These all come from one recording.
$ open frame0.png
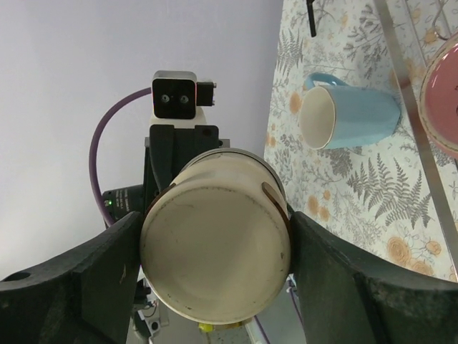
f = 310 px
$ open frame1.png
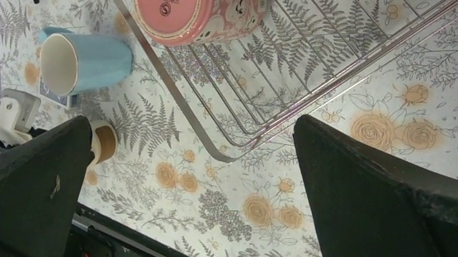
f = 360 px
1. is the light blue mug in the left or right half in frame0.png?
Right.
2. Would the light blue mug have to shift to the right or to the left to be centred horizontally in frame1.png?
Right.
